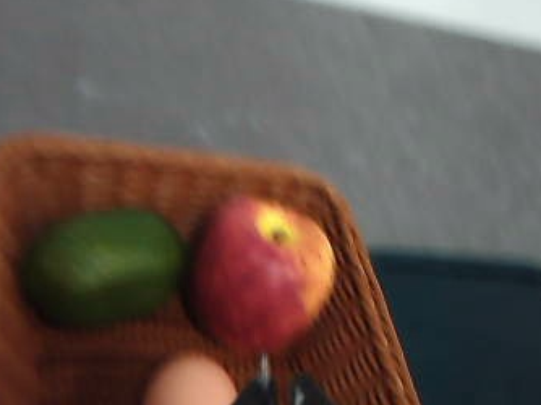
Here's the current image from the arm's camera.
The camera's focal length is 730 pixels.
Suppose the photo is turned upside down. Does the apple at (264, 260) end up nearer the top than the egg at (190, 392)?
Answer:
no
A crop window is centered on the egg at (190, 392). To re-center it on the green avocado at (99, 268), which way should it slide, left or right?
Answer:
left
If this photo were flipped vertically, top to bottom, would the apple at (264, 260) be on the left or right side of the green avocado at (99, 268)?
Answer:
right
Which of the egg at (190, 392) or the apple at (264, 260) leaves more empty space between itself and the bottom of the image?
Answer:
the apple
